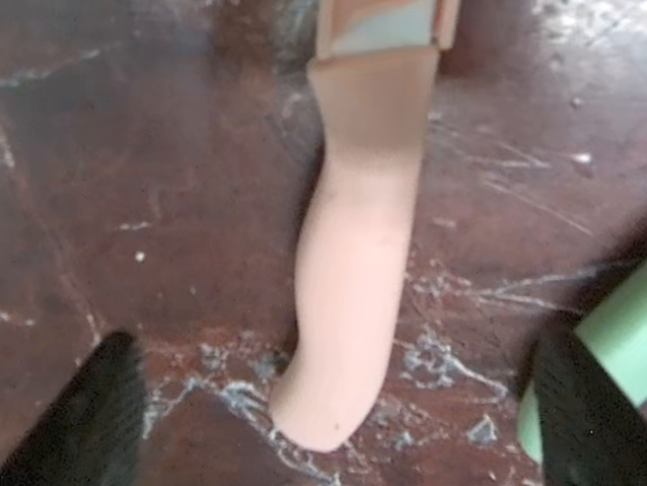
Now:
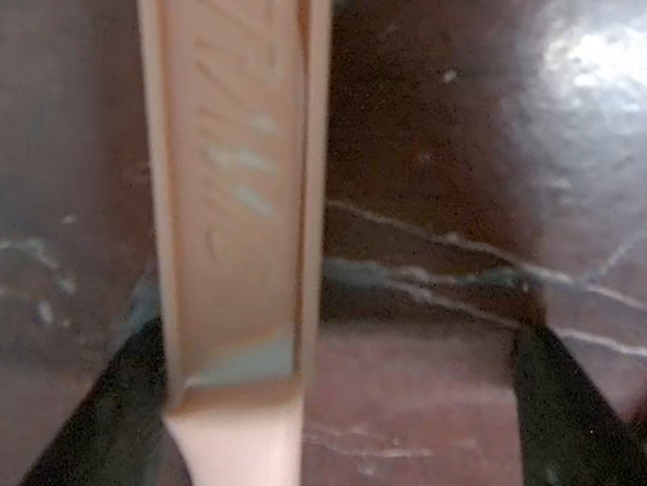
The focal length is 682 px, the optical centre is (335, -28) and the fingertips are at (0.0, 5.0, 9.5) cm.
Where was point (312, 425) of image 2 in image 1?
[442, 127]
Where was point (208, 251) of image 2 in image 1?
out of view
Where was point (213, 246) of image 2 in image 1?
out of view
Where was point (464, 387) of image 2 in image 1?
[590, 96]
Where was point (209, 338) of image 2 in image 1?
out of view
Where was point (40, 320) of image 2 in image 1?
out of view
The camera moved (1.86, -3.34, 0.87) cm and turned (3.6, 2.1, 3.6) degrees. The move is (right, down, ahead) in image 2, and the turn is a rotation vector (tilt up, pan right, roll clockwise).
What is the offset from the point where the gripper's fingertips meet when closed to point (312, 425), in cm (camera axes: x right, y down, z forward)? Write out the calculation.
In image 1: (442, 127)
Lens distortion: small
With the camera's turn undone = (442, 127) rotated by (-3.6, -2.1, -3.6) degrees = (429, 165)
Disparity in y = 165 - 425 = -260 px
Pixels from centre = 165 - (-28) = 193 px
Depth = (focal length * move down - pixels from centre * move ahead) / disparity = (682 * (-3.34) - 193 * 0.87) / (-260) = (-2277.88 - 167.91) / (-260) = -2445.79 / (-260) = 9.4 cm
Right of the camera: about -0.3 cm
Down from the camera: about 5.9 cm
Offset = (right, down, depth) - fingertips = (-0.3, 5.9, 9.4) - (0.0, 5.0, 9.5) = (-0.3, 0.9, -0.1) cm
Between the fingers? yes
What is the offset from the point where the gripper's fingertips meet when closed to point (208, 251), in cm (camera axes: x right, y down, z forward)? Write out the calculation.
In image 1: out of view, so can't triangulate
Depth by eye: about 8.0 cm
Right of the camera: about -1.5 cm
Down from the camera: about 3.1 cm
Offset = (right, down, depth) - fingertips = (-1.5, 3.1, 8.0) - (0.0, 5.0, 9.5) = (-1.5, -1.9, -1.5) cm
Between the fingers? no
